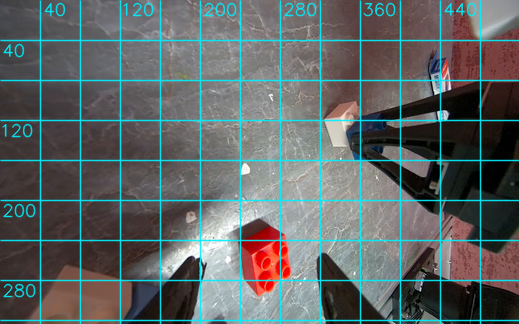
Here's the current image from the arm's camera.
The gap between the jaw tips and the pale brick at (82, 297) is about 7.6 cm.
